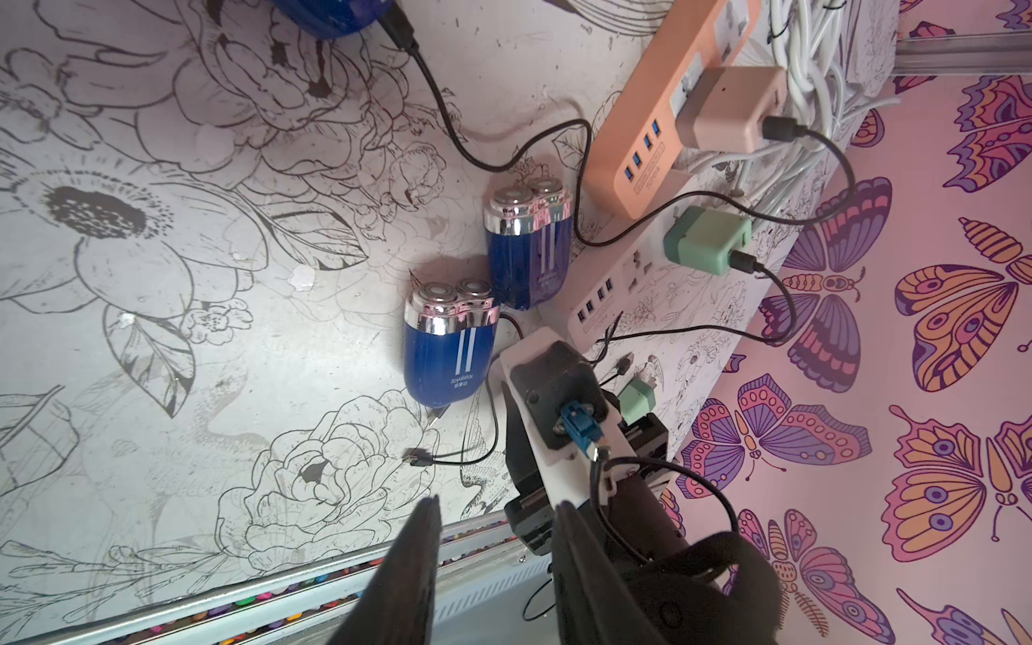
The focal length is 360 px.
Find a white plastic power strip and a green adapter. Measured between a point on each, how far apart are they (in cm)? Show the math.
White plastic power strip: at (607, 276), depth ≈ 26.6 cm
Green adapter: at (707, 234), depth ≈ 27.4 cm
Difference in the image plane ≈ 8.4 cm
Depth difference = 27.4 - 26.6 = 0.8 cm
Distance = sqrt(difference in the image plane^2 + depth difference^2) = sqrt(8.4^2 + 0.8^2) = 8.4 cm
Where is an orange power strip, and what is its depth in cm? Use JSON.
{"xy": [700, 36], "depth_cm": 22.5}
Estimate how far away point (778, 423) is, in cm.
62.8
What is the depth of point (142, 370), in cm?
14.8
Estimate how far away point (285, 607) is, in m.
0.246
